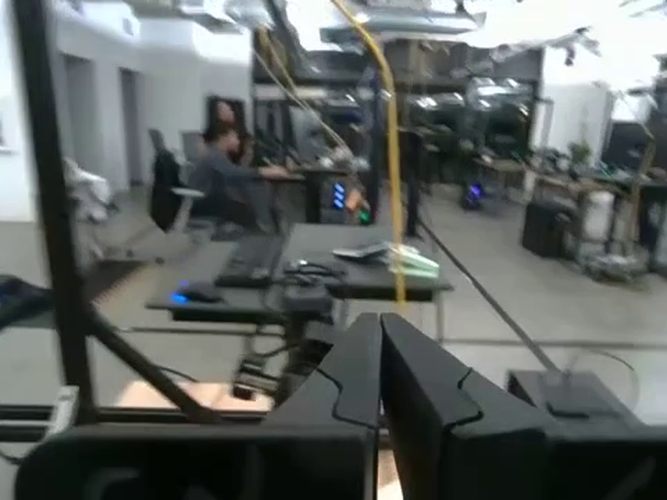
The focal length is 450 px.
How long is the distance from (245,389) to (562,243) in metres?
5.400

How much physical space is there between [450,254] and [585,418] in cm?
402.9

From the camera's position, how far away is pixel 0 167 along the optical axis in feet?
15.441

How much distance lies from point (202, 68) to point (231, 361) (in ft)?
12.819

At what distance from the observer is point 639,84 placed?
4.985m

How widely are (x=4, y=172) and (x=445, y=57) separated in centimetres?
508.1

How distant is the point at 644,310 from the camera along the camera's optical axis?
373.4 centimetres

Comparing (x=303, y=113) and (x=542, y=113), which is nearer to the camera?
(x=303, y=113)

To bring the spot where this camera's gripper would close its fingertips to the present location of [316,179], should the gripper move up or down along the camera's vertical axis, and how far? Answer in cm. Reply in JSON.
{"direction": "up", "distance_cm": 61.6}

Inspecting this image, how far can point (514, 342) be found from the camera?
3124 millimetres

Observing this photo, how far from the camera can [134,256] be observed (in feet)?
14.524

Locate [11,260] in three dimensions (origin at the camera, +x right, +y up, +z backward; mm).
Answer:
(-2760, -91, -3892)

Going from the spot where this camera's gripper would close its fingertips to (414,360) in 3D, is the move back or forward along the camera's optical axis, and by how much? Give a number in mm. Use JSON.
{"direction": "back", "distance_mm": 29}

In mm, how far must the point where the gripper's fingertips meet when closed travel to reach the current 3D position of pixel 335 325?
501

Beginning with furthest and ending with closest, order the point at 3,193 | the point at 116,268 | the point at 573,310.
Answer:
the point at 3,193 → the point at 116,268 → the point at 573,310

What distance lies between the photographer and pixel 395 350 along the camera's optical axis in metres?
0.087

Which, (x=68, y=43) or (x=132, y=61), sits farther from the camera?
(x=132, y=61)

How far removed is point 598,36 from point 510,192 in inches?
77.47

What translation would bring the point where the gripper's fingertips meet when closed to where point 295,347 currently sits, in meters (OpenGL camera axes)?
(-0.063, -0.112, -0.497)

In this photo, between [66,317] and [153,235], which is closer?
[66,317]

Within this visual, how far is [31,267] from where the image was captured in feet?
12.400

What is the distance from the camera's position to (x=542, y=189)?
554.3cm

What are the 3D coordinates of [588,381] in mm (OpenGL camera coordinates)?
(753, -388, -1309)

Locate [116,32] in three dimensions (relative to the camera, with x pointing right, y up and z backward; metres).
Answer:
(-2.505, 2.506, -5.232)

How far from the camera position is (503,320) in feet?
11.409

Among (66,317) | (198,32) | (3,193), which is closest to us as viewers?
(66,317)

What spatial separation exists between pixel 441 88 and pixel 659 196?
8.872 feet
